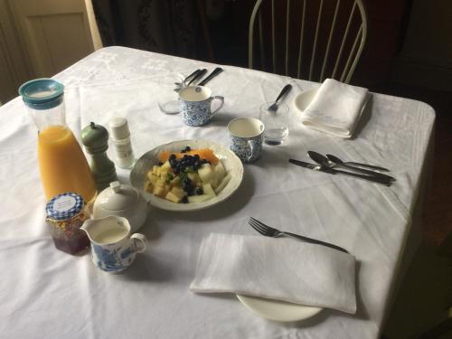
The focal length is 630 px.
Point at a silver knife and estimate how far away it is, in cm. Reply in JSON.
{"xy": [338, 172], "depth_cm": 119.5}
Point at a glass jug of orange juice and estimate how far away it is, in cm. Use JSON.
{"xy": [57, 142], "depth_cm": 107.2}
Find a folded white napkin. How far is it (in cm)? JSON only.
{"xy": [277, 271], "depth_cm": 99.7}
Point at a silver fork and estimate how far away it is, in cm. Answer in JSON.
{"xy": [282, 233], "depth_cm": 106.8}
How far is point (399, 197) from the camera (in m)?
1.128
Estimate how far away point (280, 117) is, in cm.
135.6
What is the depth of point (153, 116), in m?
1.381
